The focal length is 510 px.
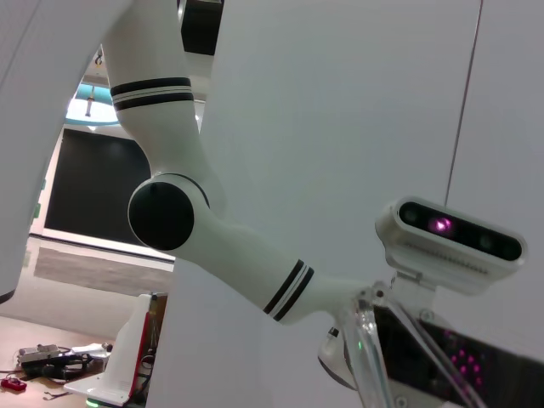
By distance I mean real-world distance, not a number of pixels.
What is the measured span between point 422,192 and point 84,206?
486.7 centimetres

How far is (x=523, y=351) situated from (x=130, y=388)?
195.3cm

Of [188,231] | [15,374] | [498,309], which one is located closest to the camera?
[188,231]

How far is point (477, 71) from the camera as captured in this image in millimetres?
784

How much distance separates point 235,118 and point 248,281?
16.92 inches

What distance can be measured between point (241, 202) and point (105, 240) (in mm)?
4658

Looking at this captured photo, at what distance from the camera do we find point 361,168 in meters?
0.787

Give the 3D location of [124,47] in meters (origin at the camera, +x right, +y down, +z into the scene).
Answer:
(-0.133, -0.138, 0.451)

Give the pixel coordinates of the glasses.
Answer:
(367, 355)

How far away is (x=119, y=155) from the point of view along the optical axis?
16.830 feet

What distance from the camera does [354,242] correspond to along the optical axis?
2.529 feet

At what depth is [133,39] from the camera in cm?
44.9

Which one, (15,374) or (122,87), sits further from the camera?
(15,374)

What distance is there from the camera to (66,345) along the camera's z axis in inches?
134.33

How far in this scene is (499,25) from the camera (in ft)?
2.587

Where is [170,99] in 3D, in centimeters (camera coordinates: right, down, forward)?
(-9.7, -9.5, 46.6)

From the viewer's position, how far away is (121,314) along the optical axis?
162.12 inches

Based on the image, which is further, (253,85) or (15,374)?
(15,374)
